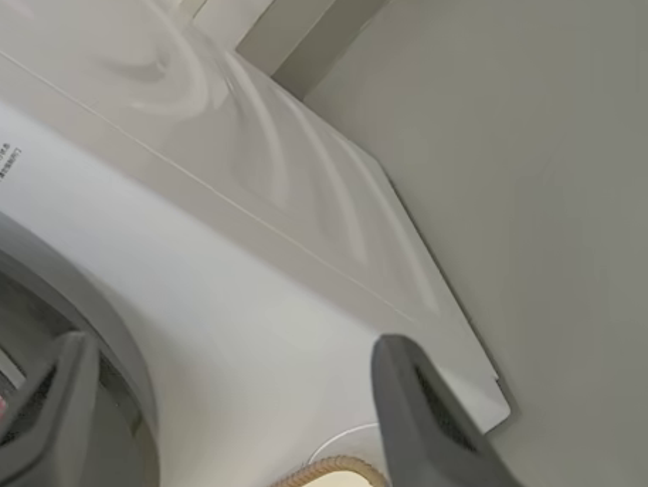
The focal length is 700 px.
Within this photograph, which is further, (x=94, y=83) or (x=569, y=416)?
(x=569, y=416)

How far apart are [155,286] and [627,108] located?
47.8cm

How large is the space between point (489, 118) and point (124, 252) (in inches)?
20.66

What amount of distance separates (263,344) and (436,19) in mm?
660

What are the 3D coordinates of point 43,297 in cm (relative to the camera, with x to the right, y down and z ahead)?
(-15.5, 3.1, 36.9)

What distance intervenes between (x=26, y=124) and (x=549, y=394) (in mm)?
458

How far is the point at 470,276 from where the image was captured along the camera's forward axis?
0.722 meters

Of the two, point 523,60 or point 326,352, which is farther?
point 523,60

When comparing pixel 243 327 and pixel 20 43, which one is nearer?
pixel 20 43

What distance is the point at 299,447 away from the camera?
0.562m

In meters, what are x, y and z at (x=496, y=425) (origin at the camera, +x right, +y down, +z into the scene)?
(0.143, 0.153, 0.615)

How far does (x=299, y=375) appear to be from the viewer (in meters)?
0.510

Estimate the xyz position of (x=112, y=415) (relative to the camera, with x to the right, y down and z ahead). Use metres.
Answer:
(-0.132, 0.109, 0.423)

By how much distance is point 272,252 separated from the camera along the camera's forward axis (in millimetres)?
459

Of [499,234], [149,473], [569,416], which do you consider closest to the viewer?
[149,473]

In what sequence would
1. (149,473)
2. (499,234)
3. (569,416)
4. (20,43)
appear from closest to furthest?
1. (20,43)
2. (149,473)
3. (569,416)
4. (499,234)

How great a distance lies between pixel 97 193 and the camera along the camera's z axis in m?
0.386

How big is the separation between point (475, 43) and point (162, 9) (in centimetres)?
40.7

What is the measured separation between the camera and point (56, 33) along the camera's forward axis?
449 millimetres

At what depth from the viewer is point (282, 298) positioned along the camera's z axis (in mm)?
461

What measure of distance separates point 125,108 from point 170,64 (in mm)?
144

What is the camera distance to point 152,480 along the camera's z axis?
47.8 cm

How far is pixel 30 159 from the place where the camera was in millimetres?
364
